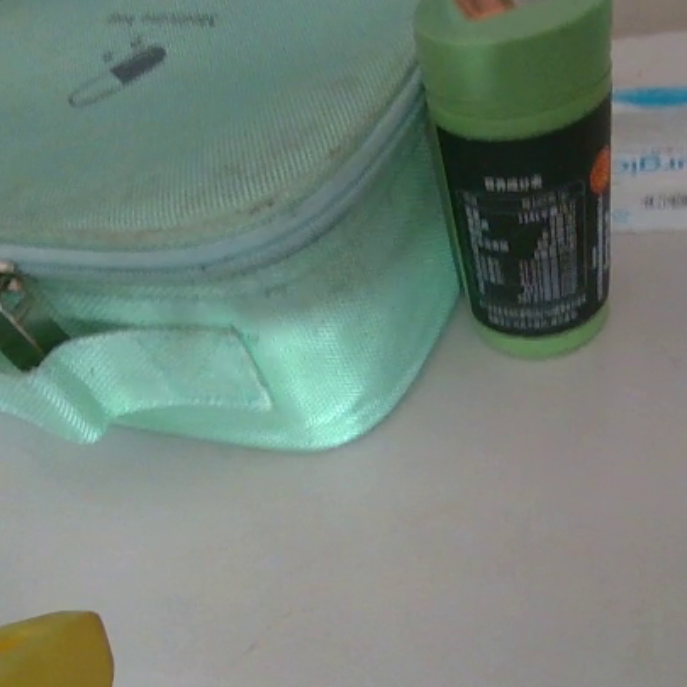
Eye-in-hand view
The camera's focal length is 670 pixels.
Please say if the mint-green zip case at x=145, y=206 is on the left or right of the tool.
left

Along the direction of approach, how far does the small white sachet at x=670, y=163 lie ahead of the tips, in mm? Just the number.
230

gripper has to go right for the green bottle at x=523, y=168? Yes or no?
Yes

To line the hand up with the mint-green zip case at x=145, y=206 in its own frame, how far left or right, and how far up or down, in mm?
left by 73, up by 43

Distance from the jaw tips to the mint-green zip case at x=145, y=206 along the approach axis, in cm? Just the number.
10.1

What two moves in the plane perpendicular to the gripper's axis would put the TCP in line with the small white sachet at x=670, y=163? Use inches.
right by 3.9, up by 1.5

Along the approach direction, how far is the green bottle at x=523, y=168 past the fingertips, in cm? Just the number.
11.2

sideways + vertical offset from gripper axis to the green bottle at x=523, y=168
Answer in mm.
right by 22, up by 50

